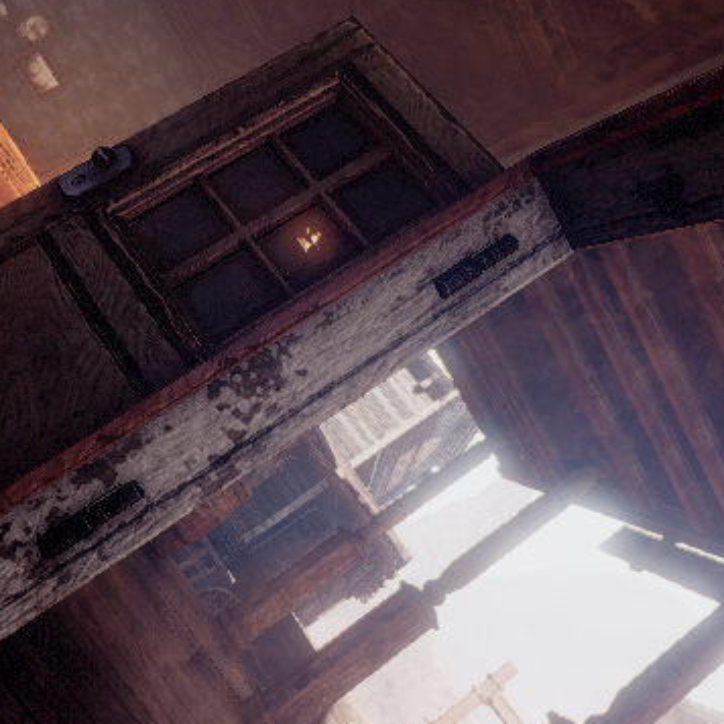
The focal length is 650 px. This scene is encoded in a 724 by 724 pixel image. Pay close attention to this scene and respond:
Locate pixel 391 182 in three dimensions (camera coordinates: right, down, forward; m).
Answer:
(0.27, -1.83, 6.83)

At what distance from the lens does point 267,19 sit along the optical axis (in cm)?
712

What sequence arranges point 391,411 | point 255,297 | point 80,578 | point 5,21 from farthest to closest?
point 391,411 > point 5,21 > point 255,297 > point 80,578

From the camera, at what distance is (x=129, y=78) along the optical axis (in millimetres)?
8979

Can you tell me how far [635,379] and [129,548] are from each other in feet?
13.5

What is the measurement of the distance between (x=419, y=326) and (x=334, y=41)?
46.6 inches

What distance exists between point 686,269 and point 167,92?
7.71 metres

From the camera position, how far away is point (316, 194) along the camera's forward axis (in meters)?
2.22

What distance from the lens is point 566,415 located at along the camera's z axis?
6299 mm

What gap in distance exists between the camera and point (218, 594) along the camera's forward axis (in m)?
9.21

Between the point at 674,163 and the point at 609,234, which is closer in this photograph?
the point at 674,163

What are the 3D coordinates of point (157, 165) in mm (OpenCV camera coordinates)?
(-706, -667, 2213)

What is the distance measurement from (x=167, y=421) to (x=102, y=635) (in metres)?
1.61

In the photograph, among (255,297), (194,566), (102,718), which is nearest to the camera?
(102,718)

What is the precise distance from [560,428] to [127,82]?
7291mm

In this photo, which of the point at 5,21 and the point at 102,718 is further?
the point at 5,21

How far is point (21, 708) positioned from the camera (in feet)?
5.66

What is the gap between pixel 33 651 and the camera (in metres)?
2.05

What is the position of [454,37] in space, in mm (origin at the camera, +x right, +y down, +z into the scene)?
(639, -2309, 4873)

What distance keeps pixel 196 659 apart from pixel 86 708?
2490mm

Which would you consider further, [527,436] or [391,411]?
[391,411]

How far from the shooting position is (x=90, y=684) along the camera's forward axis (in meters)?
2.36

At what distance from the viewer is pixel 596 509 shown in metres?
6.34
